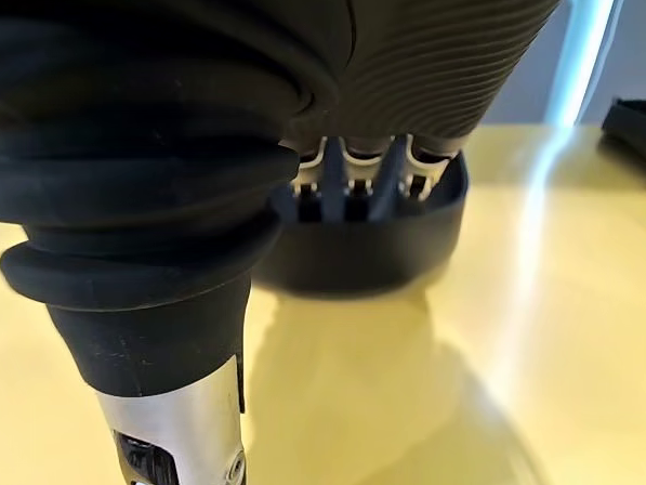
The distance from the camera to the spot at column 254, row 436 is 114 millimeters.
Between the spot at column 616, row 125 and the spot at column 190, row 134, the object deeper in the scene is the spot at column 616, row 125.
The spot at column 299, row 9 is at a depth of 52 millimeters.
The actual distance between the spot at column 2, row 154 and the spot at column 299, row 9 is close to 48 millimeters.
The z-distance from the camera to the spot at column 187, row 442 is 72 millimeters.
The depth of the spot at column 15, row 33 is 36 millimeters.
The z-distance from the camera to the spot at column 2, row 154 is 44 millimeters.
